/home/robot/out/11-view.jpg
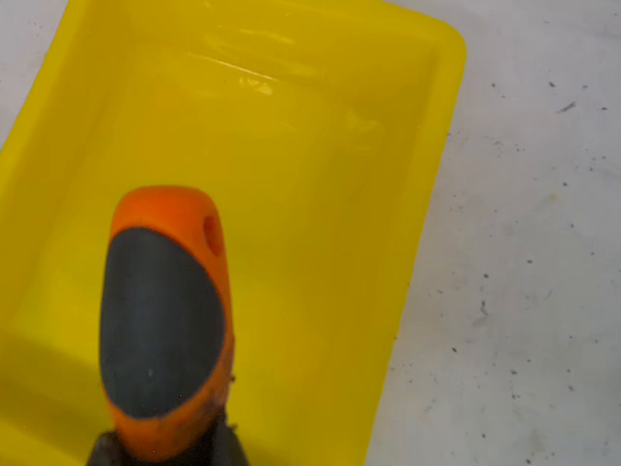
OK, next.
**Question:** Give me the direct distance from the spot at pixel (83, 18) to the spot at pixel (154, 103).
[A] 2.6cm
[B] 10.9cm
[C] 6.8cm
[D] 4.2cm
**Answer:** C

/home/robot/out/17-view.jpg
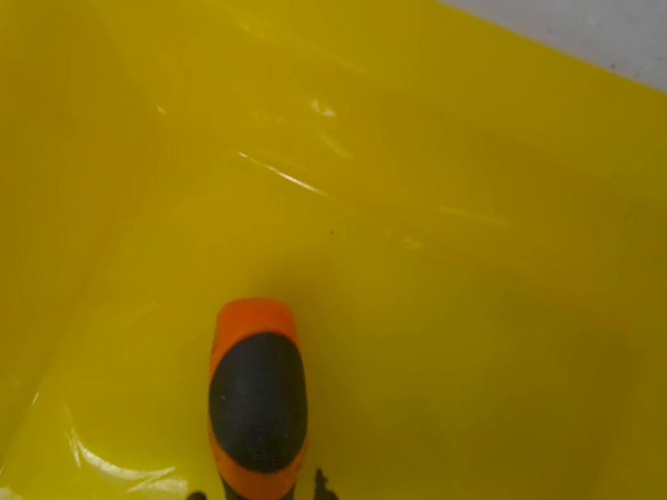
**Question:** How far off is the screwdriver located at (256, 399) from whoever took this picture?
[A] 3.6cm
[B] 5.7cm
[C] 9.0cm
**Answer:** C

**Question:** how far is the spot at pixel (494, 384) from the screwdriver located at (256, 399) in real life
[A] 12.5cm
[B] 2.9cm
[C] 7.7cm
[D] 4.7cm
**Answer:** C

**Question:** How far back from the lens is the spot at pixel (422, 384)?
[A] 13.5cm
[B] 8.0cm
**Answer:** A

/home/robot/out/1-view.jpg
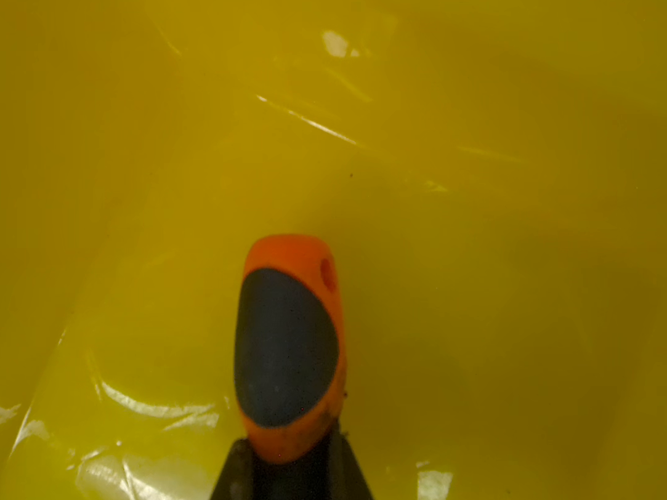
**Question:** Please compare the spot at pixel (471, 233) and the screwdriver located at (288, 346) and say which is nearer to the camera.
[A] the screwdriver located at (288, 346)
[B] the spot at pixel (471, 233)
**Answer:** A

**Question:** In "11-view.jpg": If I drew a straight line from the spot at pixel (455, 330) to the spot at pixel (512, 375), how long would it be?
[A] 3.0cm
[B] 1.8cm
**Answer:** A

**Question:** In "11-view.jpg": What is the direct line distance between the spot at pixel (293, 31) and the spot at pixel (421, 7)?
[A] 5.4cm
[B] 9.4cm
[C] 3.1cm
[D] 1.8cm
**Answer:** B

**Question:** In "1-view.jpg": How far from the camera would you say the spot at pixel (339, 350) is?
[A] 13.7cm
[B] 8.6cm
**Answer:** B

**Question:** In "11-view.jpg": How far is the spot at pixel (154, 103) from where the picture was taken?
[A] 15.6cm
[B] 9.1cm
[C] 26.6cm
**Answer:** C

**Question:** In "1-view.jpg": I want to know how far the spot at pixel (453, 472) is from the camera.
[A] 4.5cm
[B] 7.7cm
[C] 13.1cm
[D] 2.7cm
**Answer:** C

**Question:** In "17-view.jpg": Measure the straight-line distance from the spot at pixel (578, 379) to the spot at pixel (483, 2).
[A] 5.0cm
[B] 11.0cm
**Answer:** B

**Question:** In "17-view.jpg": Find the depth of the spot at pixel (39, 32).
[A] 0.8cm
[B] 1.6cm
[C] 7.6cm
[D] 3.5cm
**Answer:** C

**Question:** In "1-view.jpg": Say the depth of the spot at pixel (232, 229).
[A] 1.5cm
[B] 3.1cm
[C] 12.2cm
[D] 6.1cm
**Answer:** C

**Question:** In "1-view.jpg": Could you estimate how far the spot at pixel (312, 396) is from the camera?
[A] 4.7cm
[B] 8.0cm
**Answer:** B

